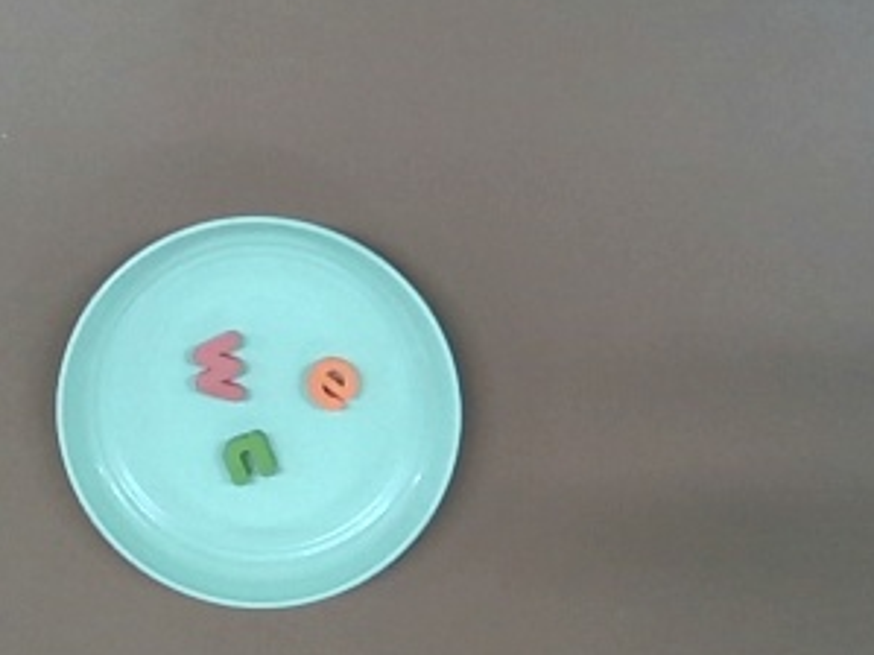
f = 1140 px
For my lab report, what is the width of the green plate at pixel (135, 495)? 20.1 cm
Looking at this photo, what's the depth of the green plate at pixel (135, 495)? 58.3 cm
